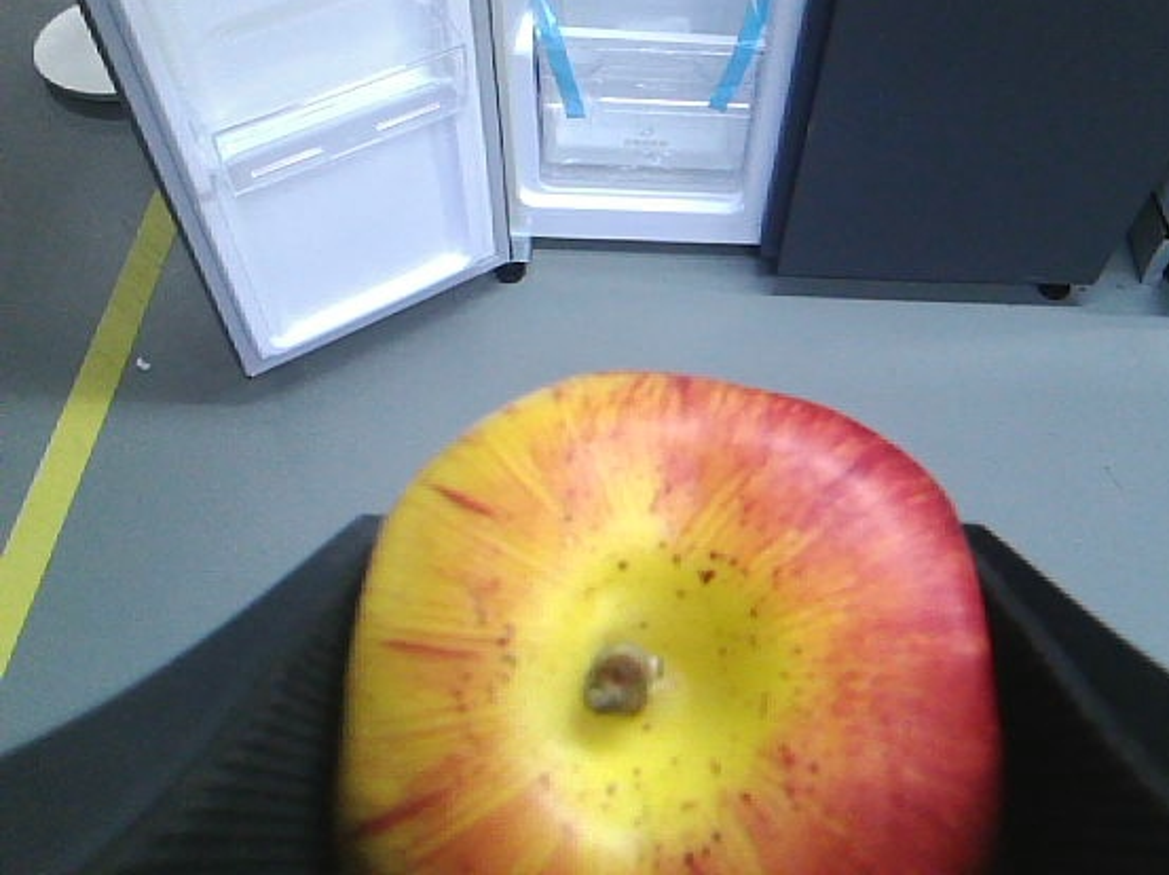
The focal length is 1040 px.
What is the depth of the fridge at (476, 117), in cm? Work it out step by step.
Actual size ≈ 76.2 cm
Edge pixels: (132, 117), (783, 117)
Size in the image = 783 − 132 = 651 px
Distance from the camera = focal length × actual size / size in the image = 1040 × 76.2 / 651 = 121.7 cm
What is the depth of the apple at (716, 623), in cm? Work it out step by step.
Actual size ≈ 5.8 cm
Edge pixels: (358, 623), (984, 623)
Size in the image = 984 − 358 = 626 px
Distance from the camera = focal length × actual size / size in the image = 1040 × 5.8 / 626 = 9.6 cm
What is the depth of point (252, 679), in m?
0.084
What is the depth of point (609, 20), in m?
1.437
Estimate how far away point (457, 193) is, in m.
1.320
